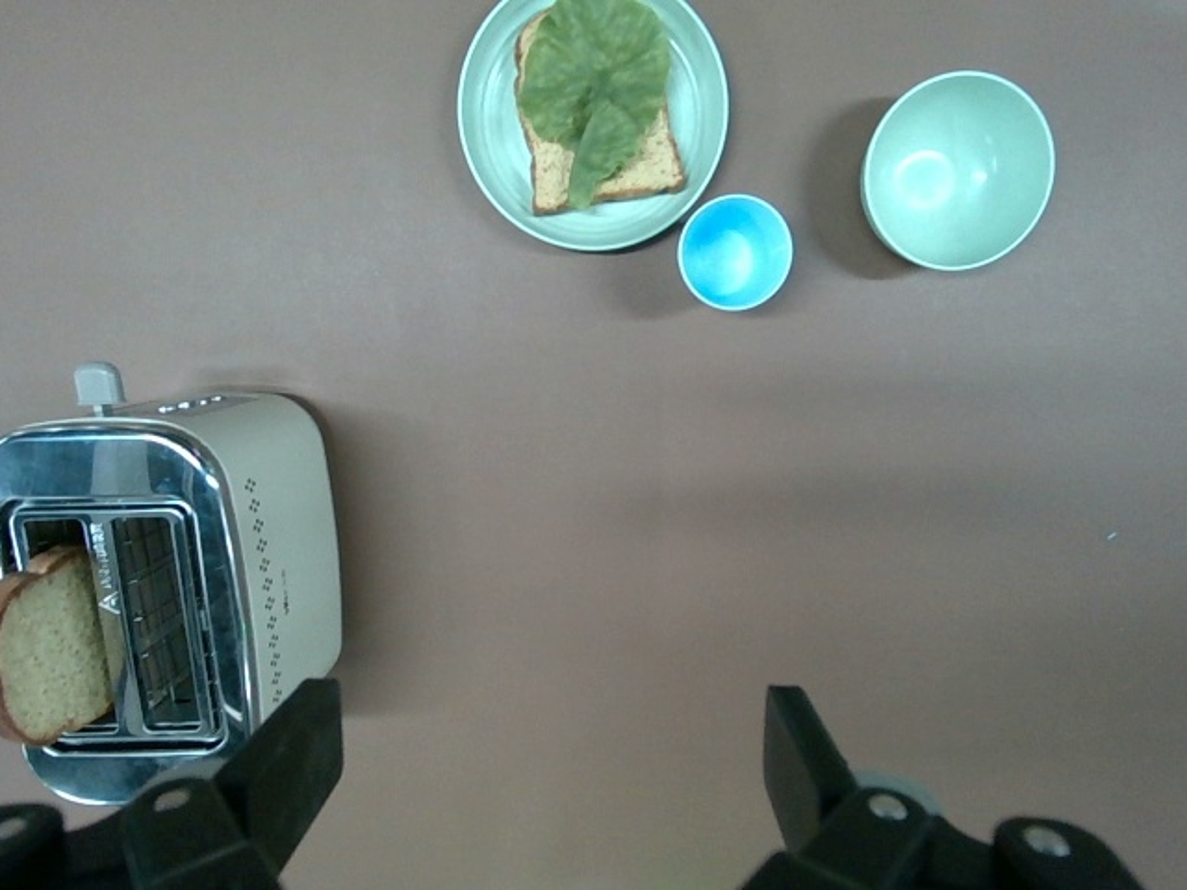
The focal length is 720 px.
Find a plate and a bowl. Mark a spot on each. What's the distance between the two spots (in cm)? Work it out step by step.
Plate: at (698, 93), depth ≈ 53.6 cm
Bowl: at (957, 171), depth ≈ 54.1 cm
Offset in the image plane ≈ 20.6 cm
Depth offset = 54.1 − 53.6 = 0.5 cm
Distance = √(offset in the image plane² + depth offset²) = √(20.6² + 0.5²) = 20.6 cm
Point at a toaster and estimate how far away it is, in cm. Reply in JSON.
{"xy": [195, 499], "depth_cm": 42.0}
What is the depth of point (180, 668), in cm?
46.1
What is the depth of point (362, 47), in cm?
53.7
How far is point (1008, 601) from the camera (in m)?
0.621
